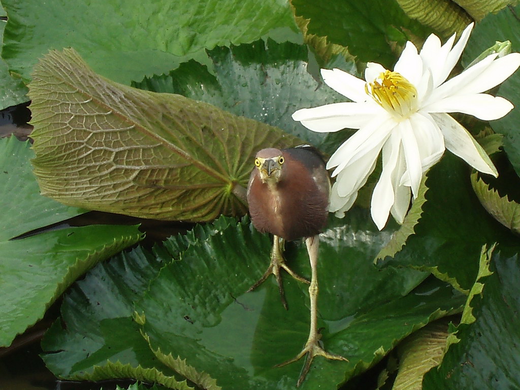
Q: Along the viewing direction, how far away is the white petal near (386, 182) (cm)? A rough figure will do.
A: 61 cm
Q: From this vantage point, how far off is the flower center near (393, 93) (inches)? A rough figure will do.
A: 24 in
